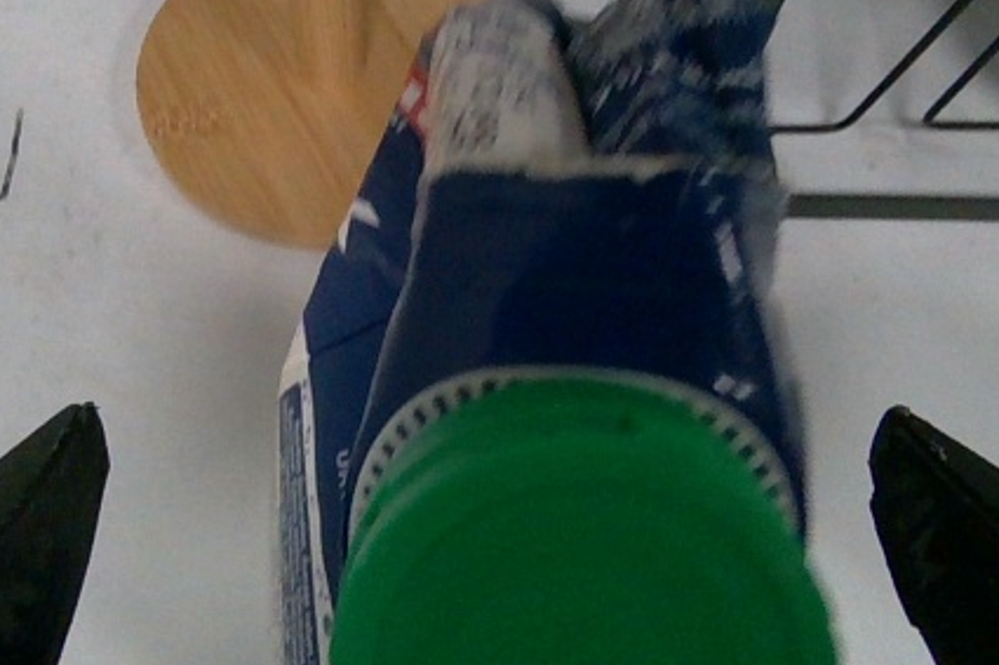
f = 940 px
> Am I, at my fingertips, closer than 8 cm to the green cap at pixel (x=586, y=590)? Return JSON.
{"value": true}
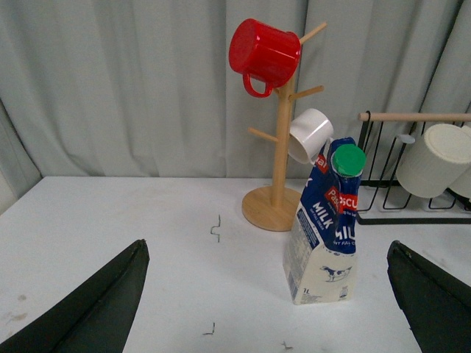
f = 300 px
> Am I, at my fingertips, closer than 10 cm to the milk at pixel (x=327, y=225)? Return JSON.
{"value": false}
